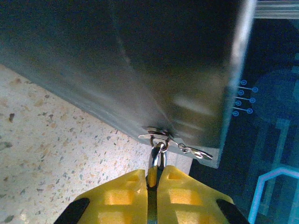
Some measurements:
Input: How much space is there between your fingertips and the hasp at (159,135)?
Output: About 0.023 meters.
